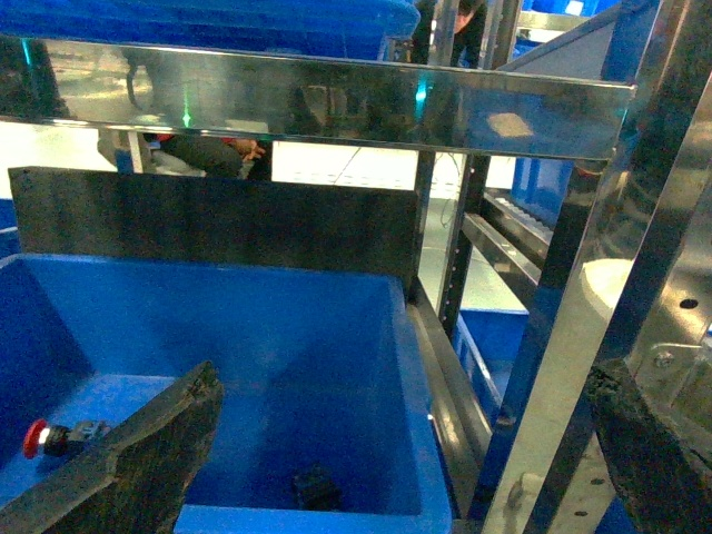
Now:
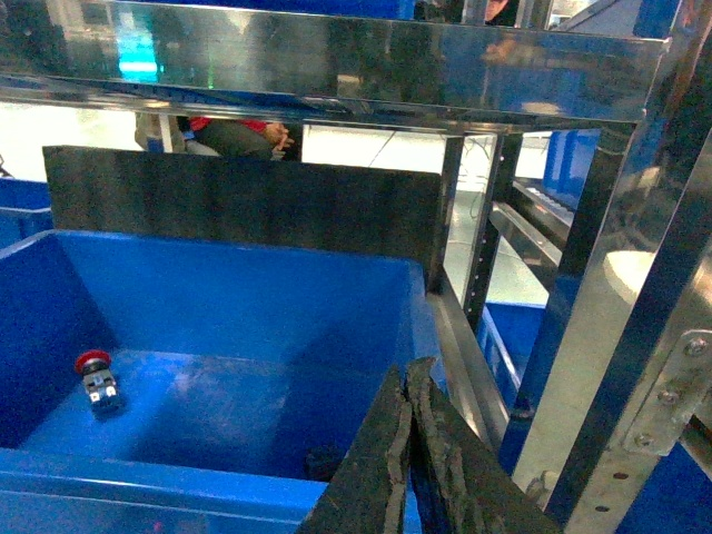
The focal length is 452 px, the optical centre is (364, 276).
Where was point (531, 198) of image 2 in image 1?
[500, 209]
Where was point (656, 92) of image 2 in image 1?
[625, 132]
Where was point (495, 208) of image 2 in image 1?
[467, 219]
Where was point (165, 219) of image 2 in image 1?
[140, 241]
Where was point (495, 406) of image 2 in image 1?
[475, 416]
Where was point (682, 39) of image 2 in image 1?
[646, 87]
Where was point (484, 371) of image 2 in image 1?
[463, 381]
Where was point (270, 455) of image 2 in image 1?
[256, 478]
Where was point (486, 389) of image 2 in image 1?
[466, 400]
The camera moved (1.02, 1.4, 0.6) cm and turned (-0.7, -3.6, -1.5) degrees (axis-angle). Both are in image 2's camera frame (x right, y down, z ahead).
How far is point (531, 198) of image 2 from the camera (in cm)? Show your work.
Match in image 1: (500, 209)
Lens distortion: small
Corrected for the turn = (500, 209) rotated by (0.7, 3.6, 1.5) degrees = (534, 206)
Shift in y = 206 - 198 = 8 px, too small to triangulate
Estimated depth: about 82.2 cm
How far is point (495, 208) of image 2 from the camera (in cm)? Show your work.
Match in image 1: (467, 219)
Lens distortion: small
Corrected for the turn = (467, 219) rotated by (0.7, 3.6, 1.5) degrees = (499, 216)
Shift in y = 216 - 208 = 8 px, too small to triangulate
Estimated depth: about 87.3 cm
